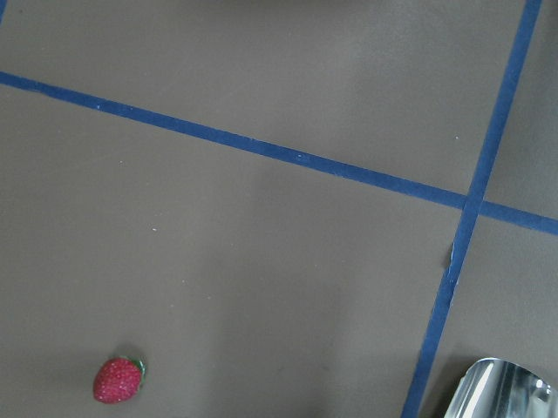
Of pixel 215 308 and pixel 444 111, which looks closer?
pixel 444 111

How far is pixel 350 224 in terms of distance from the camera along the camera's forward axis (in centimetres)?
28.4

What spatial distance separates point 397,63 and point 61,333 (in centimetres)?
32.5

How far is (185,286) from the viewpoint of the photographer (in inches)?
11.87

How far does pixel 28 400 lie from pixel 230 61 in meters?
0.310

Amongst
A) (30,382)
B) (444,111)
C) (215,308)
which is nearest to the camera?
(444,111)

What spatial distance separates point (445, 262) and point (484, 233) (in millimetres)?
32

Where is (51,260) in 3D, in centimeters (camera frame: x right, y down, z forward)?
(-18.1, 4.2, 31.9)

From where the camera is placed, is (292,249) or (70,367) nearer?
(292,249)

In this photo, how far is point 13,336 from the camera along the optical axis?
1.057ft

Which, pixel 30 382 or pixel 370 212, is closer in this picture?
pixel 370 212

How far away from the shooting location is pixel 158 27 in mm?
311

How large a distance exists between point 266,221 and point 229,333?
0.087 meters

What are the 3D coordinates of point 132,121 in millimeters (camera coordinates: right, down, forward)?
(-114, -67, 312)

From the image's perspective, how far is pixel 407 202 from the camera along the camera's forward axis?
0.279 meters

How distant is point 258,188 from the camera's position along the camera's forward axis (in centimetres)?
29.5

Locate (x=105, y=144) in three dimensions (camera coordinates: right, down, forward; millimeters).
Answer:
(-137, -50, 315)

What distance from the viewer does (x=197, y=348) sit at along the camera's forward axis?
0.299 meters

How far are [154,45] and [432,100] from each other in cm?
21.1

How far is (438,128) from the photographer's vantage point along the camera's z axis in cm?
27.7

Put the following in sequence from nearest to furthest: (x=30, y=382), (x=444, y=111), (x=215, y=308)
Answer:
(x=444, y=111)
(x=215, y=308)
(x=30, y=382)

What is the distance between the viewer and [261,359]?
29.1 centimetres

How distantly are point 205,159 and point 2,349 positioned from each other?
8.93 inches
